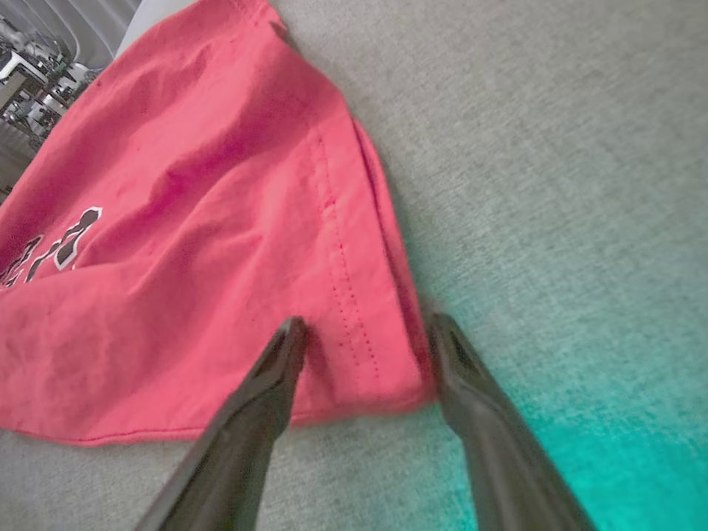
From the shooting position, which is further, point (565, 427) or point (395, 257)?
point (395, 257)

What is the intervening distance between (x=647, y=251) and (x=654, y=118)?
0.03 meters

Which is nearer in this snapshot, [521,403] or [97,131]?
[521,403]

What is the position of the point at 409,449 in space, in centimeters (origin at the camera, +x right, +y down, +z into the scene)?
(1.3, 4.2, 8.3)

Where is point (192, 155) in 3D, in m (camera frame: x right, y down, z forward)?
(-0.064, -0.043, 0.144)

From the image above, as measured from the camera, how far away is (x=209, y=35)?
20.7 cm

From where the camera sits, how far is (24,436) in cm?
16.1

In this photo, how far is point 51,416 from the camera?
13.9 cm

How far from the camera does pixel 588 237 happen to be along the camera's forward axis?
0.257 feet

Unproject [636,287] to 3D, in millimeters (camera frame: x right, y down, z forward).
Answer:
(56, 5, 71)

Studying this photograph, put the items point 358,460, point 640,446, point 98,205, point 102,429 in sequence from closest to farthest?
point 640,446
point 358,460
point 102,429
point 98,205

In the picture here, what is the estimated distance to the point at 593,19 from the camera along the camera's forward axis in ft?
0.33

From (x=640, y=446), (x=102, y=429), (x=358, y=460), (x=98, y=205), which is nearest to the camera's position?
(x=640, y=446)

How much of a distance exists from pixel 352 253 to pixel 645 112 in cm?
7.9

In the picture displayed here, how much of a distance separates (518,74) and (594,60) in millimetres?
19

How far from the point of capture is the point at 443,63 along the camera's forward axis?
0.397 feet

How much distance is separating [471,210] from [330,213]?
0.04 meters

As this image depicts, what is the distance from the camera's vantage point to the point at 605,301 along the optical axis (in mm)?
73

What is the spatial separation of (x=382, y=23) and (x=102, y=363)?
0.555 feet

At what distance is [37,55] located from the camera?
2.05 metres

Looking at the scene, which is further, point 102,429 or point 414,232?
point 102,429

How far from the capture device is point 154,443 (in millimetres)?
124

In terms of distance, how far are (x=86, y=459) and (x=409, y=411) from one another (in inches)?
5.15
